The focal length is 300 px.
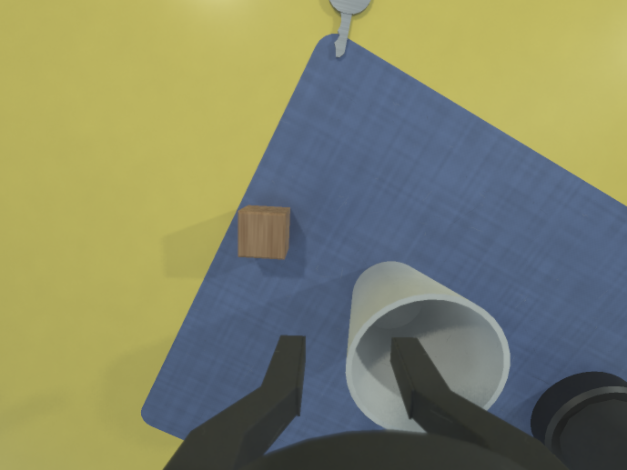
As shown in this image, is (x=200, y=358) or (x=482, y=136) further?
(x=200, y=358)

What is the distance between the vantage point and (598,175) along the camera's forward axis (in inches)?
8.34

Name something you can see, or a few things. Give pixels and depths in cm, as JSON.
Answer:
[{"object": "key", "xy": [348, 9], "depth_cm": 18.9}, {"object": "cup", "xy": [440, 332], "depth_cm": 20.5}, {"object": "block", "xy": [263, 232], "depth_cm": 19.4}]

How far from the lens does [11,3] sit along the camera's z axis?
19.5cm

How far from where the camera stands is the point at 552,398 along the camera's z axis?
0.244 meters

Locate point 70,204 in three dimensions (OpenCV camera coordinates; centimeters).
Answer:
(-18.0, -2.3, 22.4)

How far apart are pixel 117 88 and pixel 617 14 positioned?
328mm

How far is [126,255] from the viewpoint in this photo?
0.233 m

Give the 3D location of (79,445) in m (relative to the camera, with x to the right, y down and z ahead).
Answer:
(-0.213, 0.191, 0.275)

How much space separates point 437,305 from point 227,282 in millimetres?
156

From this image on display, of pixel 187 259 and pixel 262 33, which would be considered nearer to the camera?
pixel 262 33

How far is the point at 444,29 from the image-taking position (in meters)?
0.193

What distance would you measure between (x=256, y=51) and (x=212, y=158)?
3.01 inches

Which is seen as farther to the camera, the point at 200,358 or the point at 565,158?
the point at 200,358

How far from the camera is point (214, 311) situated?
242 mm

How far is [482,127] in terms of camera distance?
8.11 inches

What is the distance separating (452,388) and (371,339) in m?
0.060

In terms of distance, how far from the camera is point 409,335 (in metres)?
0.225
